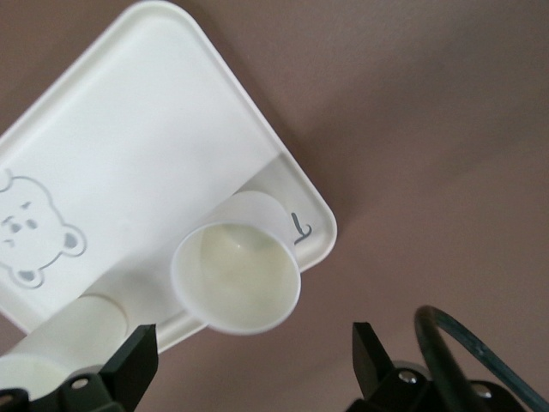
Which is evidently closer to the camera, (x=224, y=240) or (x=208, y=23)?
(x=208, y=23)

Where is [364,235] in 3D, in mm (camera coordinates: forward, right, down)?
(271, 71, 23)

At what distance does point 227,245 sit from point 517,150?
22.8 centimetres

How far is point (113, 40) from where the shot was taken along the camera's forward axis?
221 millimetres

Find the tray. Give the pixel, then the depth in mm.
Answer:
[147, 145], 247 mm

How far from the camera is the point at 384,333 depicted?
30.6 centimetres

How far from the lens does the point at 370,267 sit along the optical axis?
0.925 feet

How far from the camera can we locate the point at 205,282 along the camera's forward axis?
0.23 meters

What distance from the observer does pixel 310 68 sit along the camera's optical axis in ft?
0.74

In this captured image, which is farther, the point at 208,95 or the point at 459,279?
the point at 459,279

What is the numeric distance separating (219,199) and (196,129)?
0.183ft

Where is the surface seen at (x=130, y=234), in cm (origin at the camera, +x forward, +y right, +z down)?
(27.7, -12.2, 2.3)

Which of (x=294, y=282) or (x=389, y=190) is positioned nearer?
(x=294, y=282)

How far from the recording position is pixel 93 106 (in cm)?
23.9

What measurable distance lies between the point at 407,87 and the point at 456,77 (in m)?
0.03

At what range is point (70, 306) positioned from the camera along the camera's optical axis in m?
0.28

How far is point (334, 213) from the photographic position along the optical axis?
265 millimetres

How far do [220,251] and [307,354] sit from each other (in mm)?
145
